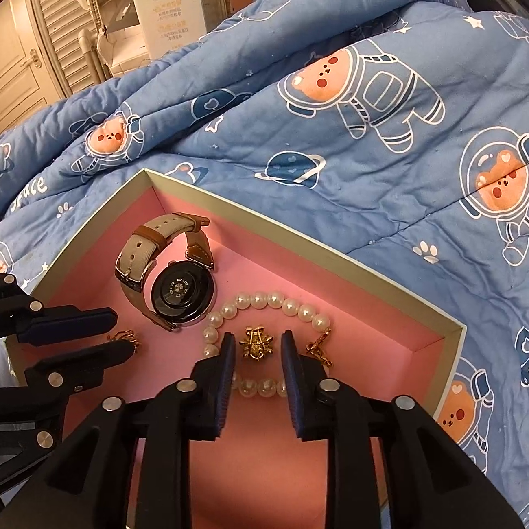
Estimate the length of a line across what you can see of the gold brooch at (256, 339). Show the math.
Actual size ≈ 1.8 cm
Opposite edges: (256, 327), (256, 360)
Size in the image = 360 - 327 = 33 px
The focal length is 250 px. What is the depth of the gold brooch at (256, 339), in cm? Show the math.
Distance from the camera = focal length * actual size / size in the image = 250 * 1.8 / 33 = 13.6 cm
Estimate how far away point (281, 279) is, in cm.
14.6
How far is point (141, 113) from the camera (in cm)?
16.9
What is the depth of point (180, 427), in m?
0.059
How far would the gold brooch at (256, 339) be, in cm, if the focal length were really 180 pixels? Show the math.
Distance from the camera = focal length * actual size / size in the image = 180 * 1.8 / 33 = 9.8 cm
